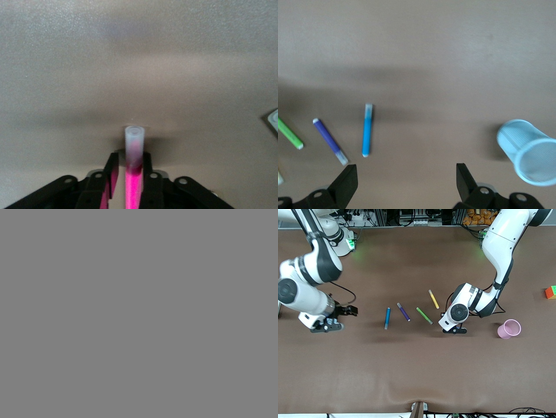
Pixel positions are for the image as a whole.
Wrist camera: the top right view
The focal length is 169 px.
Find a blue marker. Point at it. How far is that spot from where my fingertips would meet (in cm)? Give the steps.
Where the fingertips would meet: at (406, 166), depth ≈ 16.4 cm
Blue marker: at (367, 130), depth ≈ 39.6 cm
Forward = object depth − fingertip depth = 39.6 − 16.4 = 23.2 cm
Right of the fingertips ≈ -10.8 cm
Down from the fingertips ≈ -0.1 cm
Distance = √(forward² + right² + down²) = √(23.2² + (-10.8)² + (-0.1)²) = 25.6 cm
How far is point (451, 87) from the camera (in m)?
0.361
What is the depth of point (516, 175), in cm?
39.7
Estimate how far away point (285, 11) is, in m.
0.354
